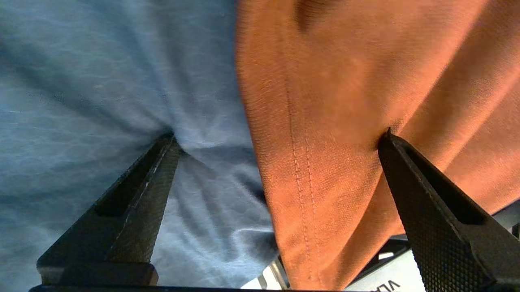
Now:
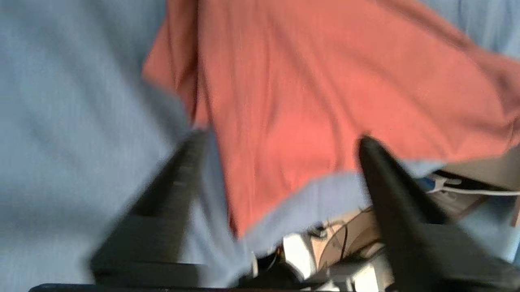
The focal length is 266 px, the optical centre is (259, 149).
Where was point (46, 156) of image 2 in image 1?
out of view
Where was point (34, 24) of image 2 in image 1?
out of view
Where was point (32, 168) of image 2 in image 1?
out of view
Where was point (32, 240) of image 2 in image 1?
out of view
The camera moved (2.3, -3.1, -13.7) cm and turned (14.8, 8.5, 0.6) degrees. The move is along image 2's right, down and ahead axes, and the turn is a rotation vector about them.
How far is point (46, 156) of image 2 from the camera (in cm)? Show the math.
Same point in image 1: out of view, so can't triangulate
Estimated depth ≈ 15.0 cm
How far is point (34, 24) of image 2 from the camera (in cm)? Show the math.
Same point in image 1: out of view, so can't triangulate
Estimated depth ≈ 13.2 cm
